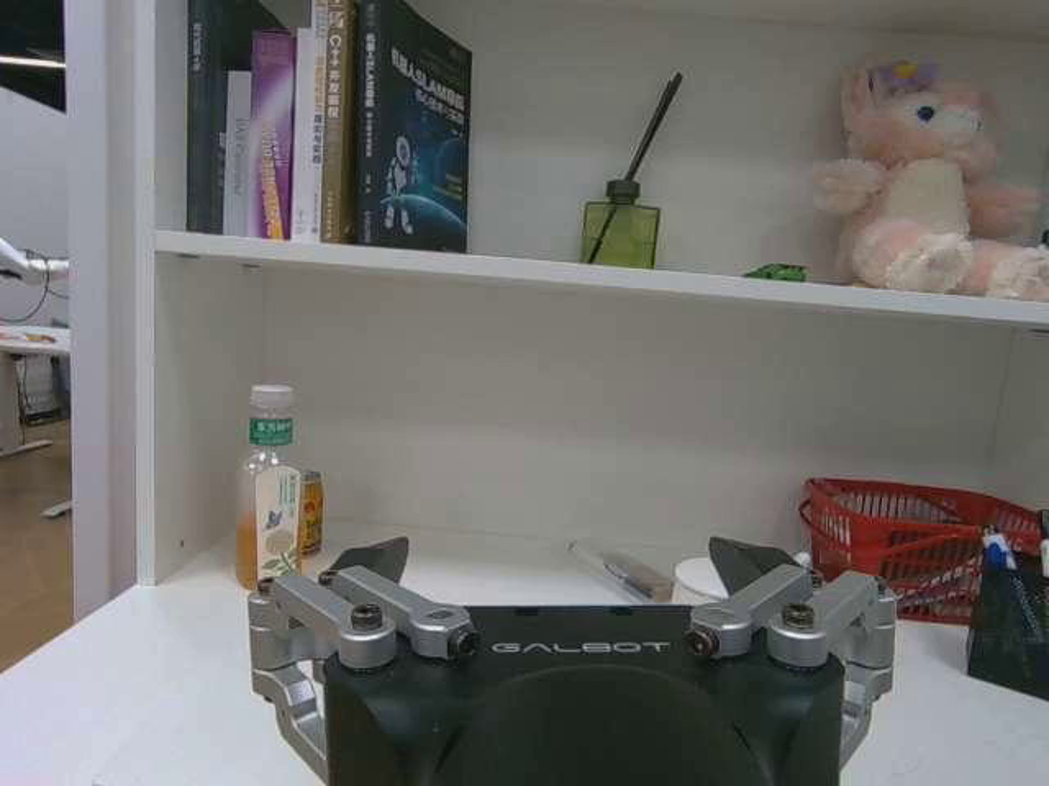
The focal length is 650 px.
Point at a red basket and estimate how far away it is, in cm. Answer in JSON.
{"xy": [912, 536], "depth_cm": 66.9}
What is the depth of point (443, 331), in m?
0.825
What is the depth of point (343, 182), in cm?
61.7
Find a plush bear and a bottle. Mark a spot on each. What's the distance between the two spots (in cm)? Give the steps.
Plush bear: pixel (926, 221), depth ≈ 66.3 cm
Bottle: pixel (267, 483), depth ≈ 62.6 cm
Difference in the image plane ≈ 71.9 cm
Depth difference = 66.3 - 62.6 = 3.7 cm
Straight-line distance = √(difference in the image plane² + depth difference²) = √(71.9² + 3.7²) = 72.0 cm
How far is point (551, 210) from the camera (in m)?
0.801
